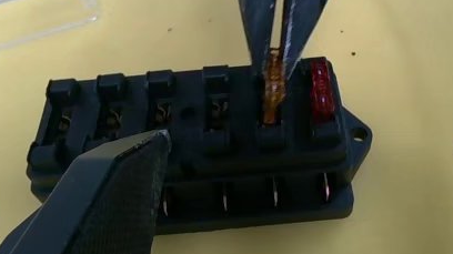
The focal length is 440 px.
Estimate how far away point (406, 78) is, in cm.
16.0
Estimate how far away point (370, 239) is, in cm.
12.7
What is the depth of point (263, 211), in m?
0.12
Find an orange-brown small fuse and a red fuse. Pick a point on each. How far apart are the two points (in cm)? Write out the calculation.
Orange-brown small fuse: at (275, 89), depth ~ 11.5 cm
Red fuse: at (322, 91), depth ~ 12.1 cm
Offset in the image plane ~ 1.3 cm
Depth offset = 12.1 - 11.5 = 0.6 cm
Total distance = sqrt(offset in the image plane**2 + depth offset**2) = sqrt(1.3**2 + 0.6**2) = 1.4 cm
